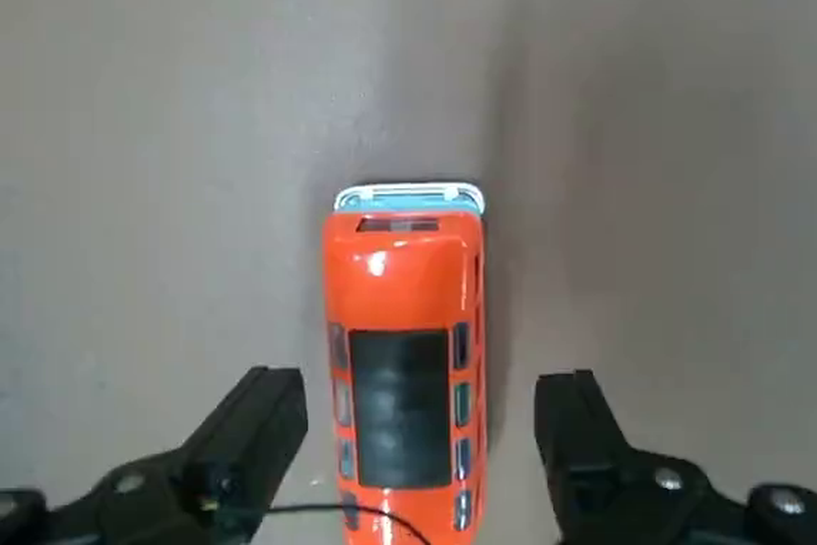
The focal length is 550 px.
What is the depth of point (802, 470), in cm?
22.2
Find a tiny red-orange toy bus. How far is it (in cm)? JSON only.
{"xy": [404, 244], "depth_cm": 15.6}
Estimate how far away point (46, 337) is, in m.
0.211
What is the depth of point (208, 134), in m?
0.195
